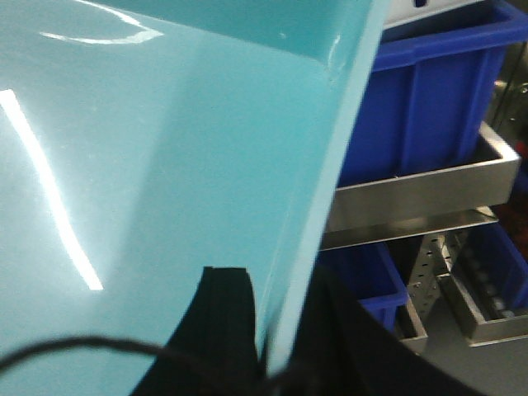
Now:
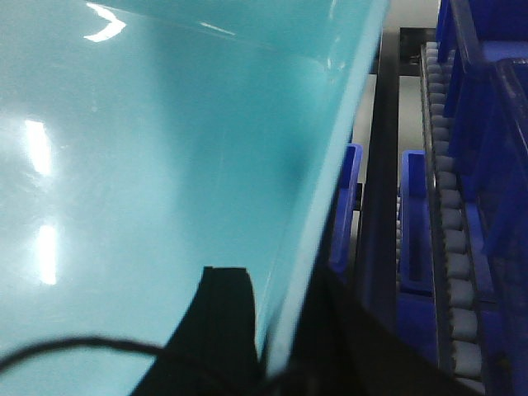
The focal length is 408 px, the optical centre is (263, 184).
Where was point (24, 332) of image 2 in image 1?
[24, 334]
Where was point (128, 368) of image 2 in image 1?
[128, 370]
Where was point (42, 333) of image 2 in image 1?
[42, 335]
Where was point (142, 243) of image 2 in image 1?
[142, 246]
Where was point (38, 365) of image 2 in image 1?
[38, 367]
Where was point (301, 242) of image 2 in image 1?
[302, 245]
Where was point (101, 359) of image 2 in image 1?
[101, 361]
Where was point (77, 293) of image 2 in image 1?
[77, 295]
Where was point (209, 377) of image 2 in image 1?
on the gripper
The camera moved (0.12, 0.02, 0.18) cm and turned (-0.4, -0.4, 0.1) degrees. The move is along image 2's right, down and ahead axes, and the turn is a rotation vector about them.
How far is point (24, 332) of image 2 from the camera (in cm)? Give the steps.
In image 1: (24, 334)
Lens distortion: small
Corrected for the turn = (24, 334) rotated by (0.4, 0.4, -0.1) degrees = (29, 331)
Shift in x = 29 - 24 = 5 px, too small to triangulate
Depth ~ 17.3 cm
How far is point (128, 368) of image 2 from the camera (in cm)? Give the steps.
In image 1: (128, 370)
Lens distortion: small
Corrected for the turn = (128, 370) rotated by (0.4, 0.4, -0.1) degrees = (132, 366)
Shift in x = 132 - 128 = 4 px, too small to triangulate
Depth ~ 17.7 cm
